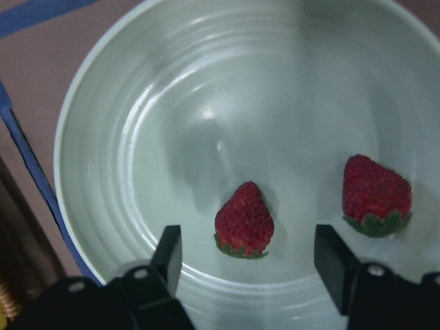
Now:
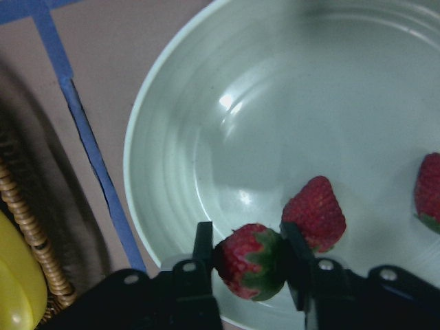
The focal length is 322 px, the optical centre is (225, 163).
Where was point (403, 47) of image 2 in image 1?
[306, 58]
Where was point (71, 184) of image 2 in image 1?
[22, 209]
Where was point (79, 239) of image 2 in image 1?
[37, 263]
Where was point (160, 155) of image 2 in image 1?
[97, 175]
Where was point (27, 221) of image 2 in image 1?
out of view
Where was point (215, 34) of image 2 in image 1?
[129, 59]
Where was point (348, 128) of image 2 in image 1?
[272, 138]
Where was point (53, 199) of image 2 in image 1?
[8, 225]
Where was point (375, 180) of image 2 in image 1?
[306, 186]
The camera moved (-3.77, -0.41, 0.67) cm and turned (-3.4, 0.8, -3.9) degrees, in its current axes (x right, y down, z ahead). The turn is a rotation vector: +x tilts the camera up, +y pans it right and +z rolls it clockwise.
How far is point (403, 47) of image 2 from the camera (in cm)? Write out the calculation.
In image 1: (306, 58)
Lens distortion: small
With the camera's turn undone = (306, 58) rotated by (3.4, -0.8, 3.9) degrees = (311, 43)
Shift in x = 311 - 403 = -92 px
Pixels from centre = 311 - 225 = 86 px
Depth = (focal length × move right - pixels from centre × move ahead) / shift = (322 × (-3.77) - 86 × 0.67) / (-92) = (-1213.94 - 57.62) / (-92) = -1271.56 / (-92) = 13.8 cm
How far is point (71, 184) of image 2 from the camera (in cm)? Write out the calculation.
In image 1: (22, 209)
Lens distortion: small
With the camera's turn undone = (22, 209) rotated by (3.4, -0.8, 3.9) degrees = (15, 176)
Shift in x = 15 - 71 = -56 px
Pixels from centre = 15 - 225 = -210 px
Depth = (focal length × move right - pixels from centre × move ahead) / shift = (322 × (-3.77) - (-210) × 0.67) / (-56) = (-1213.94 - (-140.7)) / (-56) = -1073.24 / (-56) = 19.2 cm
